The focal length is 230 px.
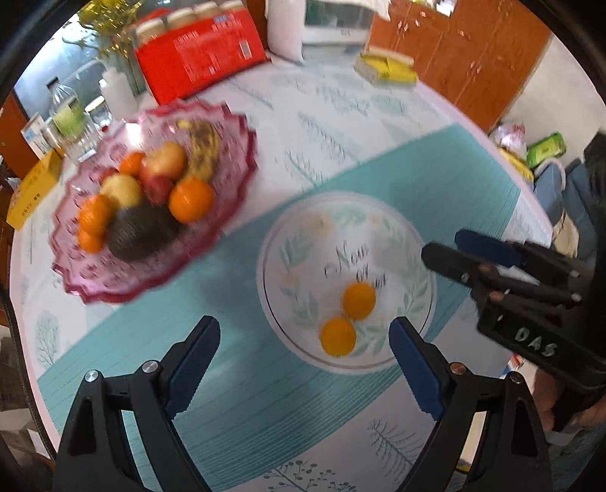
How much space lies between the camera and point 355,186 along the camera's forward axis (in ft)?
0.935

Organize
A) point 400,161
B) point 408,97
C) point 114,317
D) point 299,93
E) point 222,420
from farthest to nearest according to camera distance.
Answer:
point 408,97 → point 299,93 → point 400,161 → point 114,317 → point 222,420

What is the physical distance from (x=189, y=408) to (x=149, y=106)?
1.791 ft

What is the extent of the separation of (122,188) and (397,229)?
0.323 m

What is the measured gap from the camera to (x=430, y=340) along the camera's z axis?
217 mm

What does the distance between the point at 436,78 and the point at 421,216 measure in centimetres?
188.6

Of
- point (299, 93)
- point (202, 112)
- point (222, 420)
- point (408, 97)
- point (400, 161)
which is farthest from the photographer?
point (408, 97)

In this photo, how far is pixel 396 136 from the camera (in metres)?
0.340

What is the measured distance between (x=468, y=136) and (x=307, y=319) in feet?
1.793

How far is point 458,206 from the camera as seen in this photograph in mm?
295

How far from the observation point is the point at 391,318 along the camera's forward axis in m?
0.224

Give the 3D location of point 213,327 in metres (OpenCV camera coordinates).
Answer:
(-0.044, 0.035, 0.106)

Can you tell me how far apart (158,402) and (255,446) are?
17.5cm

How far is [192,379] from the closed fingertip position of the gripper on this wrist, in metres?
0.070

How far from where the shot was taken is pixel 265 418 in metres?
0.178

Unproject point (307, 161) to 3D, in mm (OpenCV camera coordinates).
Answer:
(8, -127, 294)

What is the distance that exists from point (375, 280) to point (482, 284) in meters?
0.151

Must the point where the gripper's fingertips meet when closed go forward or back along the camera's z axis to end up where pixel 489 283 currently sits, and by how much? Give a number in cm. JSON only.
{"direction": "back", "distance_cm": 4.6}

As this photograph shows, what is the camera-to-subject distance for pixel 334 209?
0.879ft

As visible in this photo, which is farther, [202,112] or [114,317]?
[202,112]

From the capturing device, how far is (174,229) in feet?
0.676

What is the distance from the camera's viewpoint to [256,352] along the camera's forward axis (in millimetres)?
202

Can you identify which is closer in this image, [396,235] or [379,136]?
[396,235]

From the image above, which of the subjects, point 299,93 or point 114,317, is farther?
point 299,93

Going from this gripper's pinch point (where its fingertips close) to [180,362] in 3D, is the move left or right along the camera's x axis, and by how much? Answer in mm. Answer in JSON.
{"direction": "left", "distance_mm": 46}

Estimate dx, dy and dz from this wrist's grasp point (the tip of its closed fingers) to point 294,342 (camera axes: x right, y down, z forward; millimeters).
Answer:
(-6, 46, 78)

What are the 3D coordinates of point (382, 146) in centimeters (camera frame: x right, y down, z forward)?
(12.9, -17.5, 32.4)
